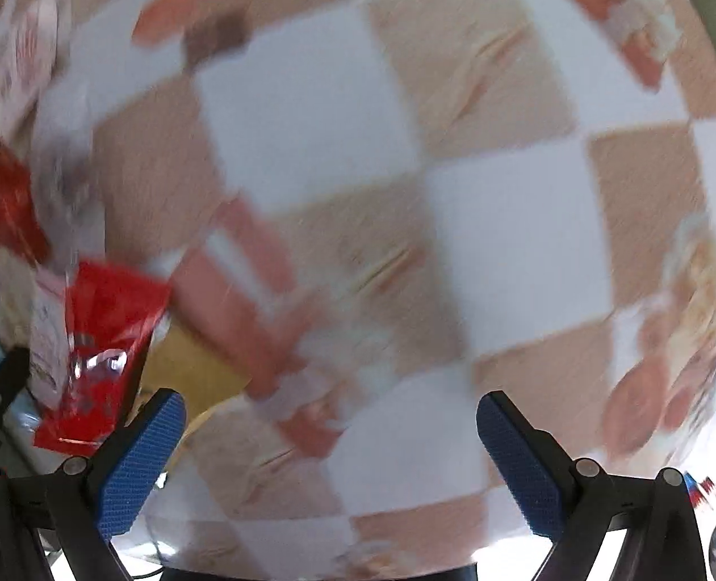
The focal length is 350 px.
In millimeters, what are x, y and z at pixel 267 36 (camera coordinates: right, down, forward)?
(-35, -105, 113)

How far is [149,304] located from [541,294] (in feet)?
0.55

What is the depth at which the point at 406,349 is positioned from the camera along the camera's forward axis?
0.14 metres

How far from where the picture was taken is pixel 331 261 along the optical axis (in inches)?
5.29

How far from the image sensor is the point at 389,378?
0.475 ft

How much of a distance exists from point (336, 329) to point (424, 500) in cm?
10.7

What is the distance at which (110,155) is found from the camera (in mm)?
128

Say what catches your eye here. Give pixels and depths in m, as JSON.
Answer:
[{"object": "red packet", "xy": [103, 340], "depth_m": 0.131}]

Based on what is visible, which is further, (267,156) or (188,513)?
(188,513)

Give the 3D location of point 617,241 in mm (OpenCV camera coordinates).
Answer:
(117, -22, 125)

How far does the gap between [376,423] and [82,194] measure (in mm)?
184

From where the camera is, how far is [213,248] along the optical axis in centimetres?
13.6

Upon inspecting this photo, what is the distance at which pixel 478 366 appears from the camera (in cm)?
14.1

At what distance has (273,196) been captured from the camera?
5.10 inches

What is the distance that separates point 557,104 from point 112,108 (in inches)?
7.92

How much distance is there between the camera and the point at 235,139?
125mm

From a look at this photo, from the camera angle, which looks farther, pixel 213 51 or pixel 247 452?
pixel 247 452

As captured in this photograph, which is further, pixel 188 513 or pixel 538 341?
pixel 188 513
